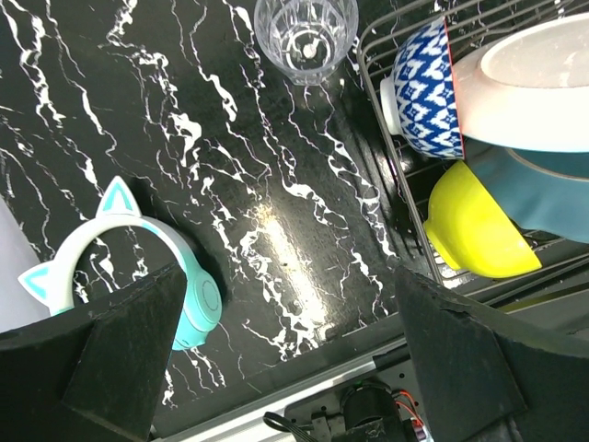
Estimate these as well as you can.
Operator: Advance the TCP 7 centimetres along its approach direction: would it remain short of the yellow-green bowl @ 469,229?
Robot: yes
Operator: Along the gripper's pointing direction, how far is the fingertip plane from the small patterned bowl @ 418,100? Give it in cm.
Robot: 15.9 centimetres more.
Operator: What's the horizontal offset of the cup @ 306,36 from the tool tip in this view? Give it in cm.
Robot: It's 1.0 centimetres to the right.
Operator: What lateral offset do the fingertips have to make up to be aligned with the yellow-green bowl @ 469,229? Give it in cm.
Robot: Best guess: 13.7 centimetres to the right.
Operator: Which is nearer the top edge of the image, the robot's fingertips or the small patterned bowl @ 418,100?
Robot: The small patterned bowl @ 418,100 is nearer the top of the image than the robot's fingertips.
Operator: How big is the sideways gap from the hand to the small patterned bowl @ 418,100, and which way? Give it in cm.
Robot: Roughly 9.1 centimetres to the right for the small patterned bowl @ 418,100.
